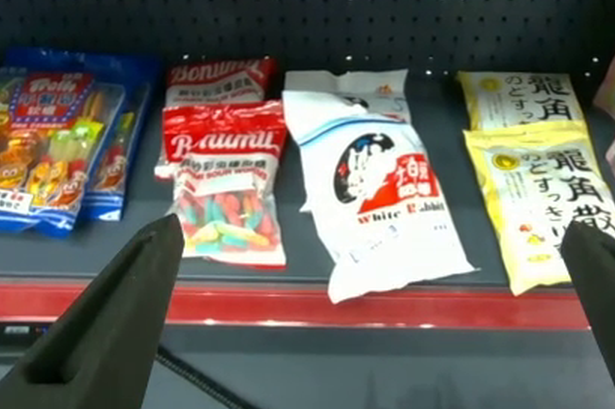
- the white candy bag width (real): 11.6 centimeters
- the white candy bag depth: 45.0 centimeters
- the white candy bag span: 17.7 centimeters
